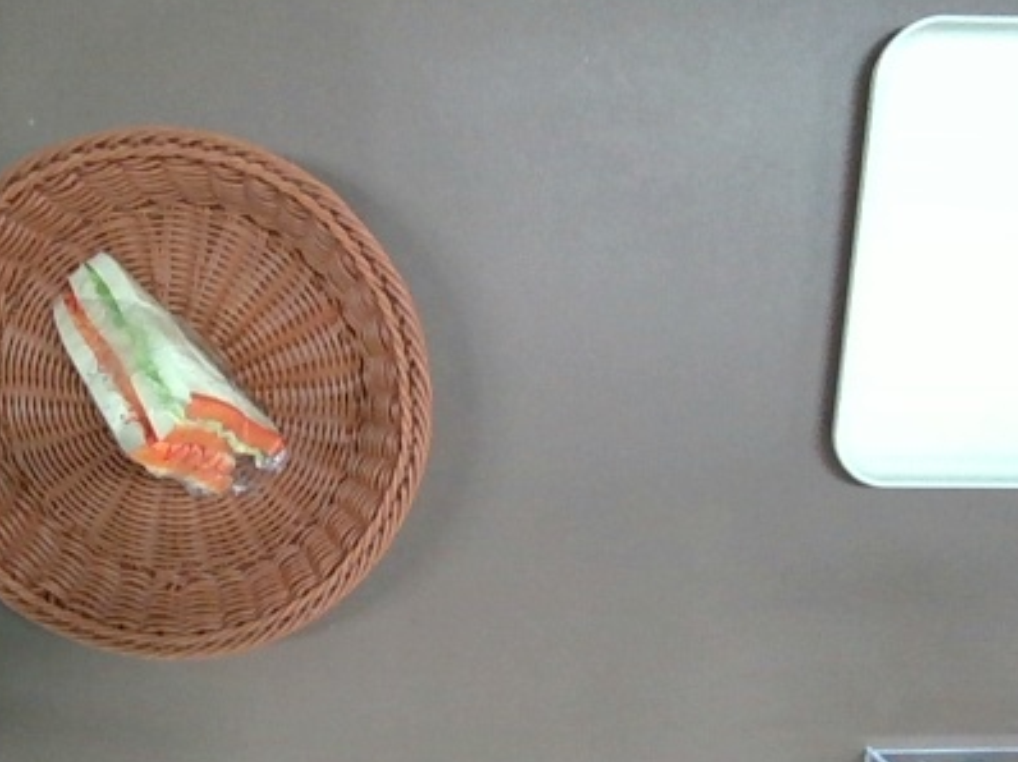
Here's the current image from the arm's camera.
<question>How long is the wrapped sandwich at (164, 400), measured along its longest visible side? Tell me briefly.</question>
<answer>About 6 inches.</answer>
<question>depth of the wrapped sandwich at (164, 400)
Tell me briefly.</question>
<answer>I'd estimate 19 inches.</answer>
